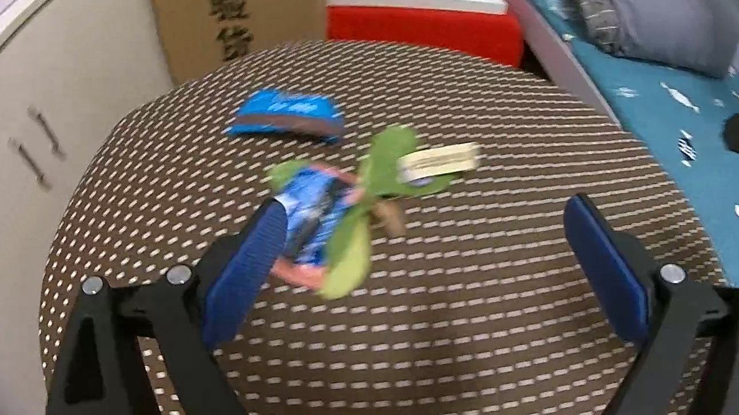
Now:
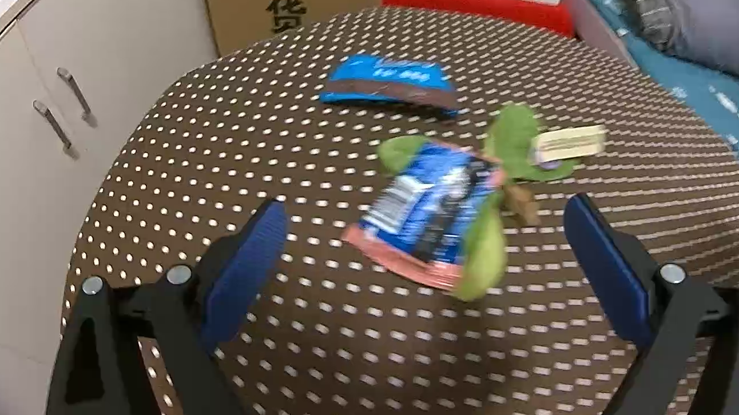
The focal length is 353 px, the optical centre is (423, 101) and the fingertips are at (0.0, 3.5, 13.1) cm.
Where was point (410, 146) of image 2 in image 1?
[293, 169]
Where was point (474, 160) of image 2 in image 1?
[335, 180]
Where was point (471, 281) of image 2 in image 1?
[331, 284]
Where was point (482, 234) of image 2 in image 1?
[348, 244]
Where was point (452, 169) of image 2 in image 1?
[315, 189]
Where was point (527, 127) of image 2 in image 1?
[405, 147]
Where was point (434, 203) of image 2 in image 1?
[299, 218]
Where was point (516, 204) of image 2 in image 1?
[384, 218]
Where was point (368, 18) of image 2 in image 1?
[281, 52]
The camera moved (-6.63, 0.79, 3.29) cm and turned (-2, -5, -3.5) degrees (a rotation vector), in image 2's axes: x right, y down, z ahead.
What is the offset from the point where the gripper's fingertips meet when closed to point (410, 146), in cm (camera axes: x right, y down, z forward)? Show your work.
Match in image 1: (293, 169)
Lens distortion: too large to triangulate
Depth by eye ≈ 21.5 cm
Right of the camera = (x - centre x) · depth / focal length = (410 - 423) · 21.5 / 353 = -0.8 cm
Down from the camera = (y - centre y) · depth / focal length = (146 - 101) · 21.5 / 353 = 2.7 cm
Offset = (right, down, depth) - fingertips = (-0.8, 2.7, 21.5) - (0.0, 3.5, 13.1) = (-0.8, -0.8, 8.4) cm
Between the fingers? no
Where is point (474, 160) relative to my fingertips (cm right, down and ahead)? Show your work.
Match in image 1: (335, 180)
Lens distortion: small
With the camera's turn undone = (335, 180) rotated by (2, 5, 3.5) degrees = (363, 161)
Disparity in x = 363 - 474 = -111 px
Pixels from centre = 363 - 423 = -60 px
Depth = (focal length · move right - pixels from centre · move ahead) / disparity = (353 · (-6.63) - (-60) · 3.29) / (-111) = (-2340.39 - (-197.4)) / (-111) = -2142.99 / (-111) = 19.3 cm
Right of the camera = (x - centre x) · depth / focal length = (474 - 423) · 19.3 / 353 = 2.8 cm
Down from the camera = (y - centre y) · depth / focal length = (160 - 101) · 19.3 / 353 = 3.2 cm
Offset = (right, down, depth) - fingertips = (2.8, 3.2, 19.3) - (0.0, 3.5, 13.1) = (2.8, -0.3, 6.2) cm
Between the fingers? no
